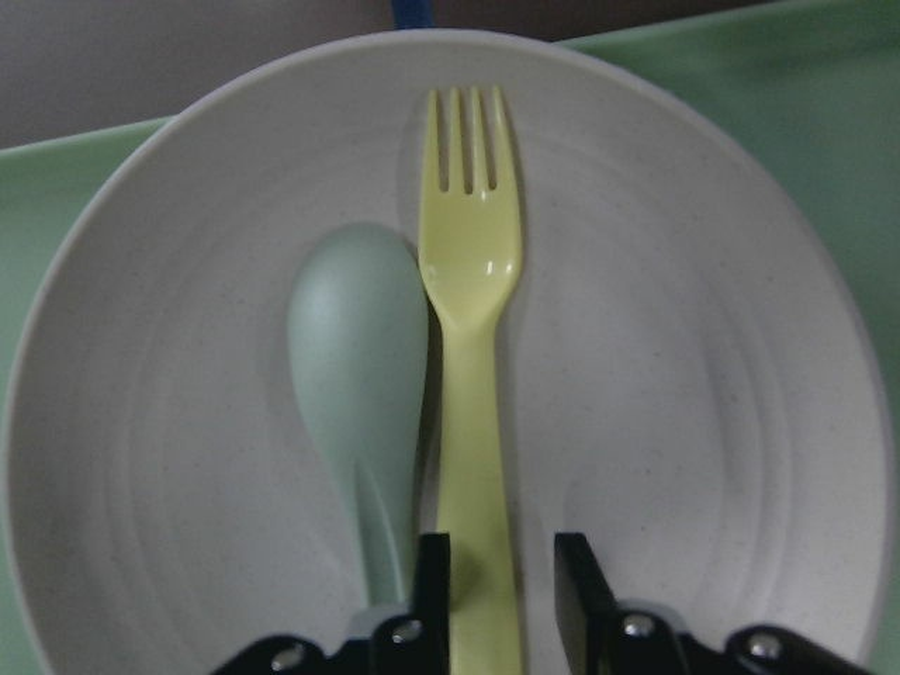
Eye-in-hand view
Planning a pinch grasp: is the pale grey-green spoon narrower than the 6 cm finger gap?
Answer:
yep
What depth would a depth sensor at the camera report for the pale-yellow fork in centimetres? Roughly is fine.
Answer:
16 cm
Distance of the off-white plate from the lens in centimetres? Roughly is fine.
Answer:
16 cm
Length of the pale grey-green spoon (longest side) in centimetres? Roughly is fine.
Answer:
8 cm
